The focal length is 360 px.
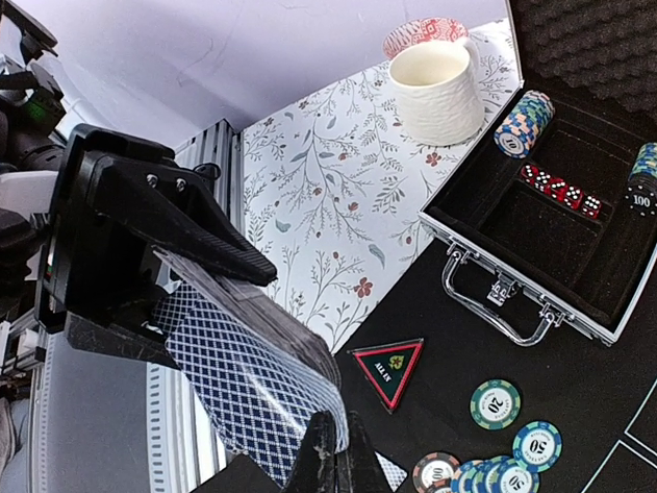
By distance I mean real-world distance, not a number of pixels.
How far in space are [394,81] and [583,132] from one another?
0.683 feet

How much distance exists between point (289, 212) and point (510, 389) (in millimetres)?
309

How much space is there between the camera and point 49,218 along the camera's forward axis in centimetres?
12.1

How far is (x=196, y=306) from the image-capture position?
13.4 cm

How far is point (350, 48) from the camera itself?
1.754 feet

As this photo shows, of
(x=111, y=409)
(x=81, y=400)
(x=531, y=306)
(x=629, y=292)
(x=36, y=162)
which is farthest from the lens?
(x=81, y=400)

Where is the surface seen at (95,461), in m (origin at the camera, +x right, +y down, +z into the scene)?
(-0.341, 0.313, 0.374)

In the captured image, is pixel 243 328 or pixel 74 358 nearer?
pixel 243 328

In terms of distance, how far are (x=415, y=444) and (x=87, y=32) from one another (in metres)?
0.71

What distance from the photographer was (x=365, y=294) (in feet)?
1.10

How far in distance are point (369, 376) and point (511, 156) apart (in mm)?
259

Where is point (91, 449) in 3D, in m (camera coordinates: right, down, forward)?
(-0.355, 0.303, 0.388)

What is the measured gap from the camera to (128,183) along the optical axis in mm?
115

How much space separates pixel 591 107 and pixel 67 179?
1.379 ft

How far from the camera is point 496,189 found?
0.31 m

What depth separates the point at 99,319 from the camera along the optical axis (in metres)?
0.13

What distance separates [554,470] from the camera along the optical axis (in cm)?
19.1

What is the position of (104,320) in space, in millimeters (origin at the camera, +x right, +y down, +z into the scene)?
(-95, 32, 128)

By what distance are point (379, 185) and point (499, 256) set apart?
170mm

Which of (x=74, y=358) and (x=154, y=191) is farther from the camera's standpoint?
(x=74, y=358)

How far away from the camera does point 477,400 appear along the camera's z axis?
24.3 cm

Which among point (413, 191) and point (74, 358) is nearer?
point (413, 191)

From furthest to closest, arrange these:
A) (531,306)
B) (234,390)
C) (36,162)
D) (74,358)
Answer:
(74,358)
(531,306)
(36,162)
(234,390)
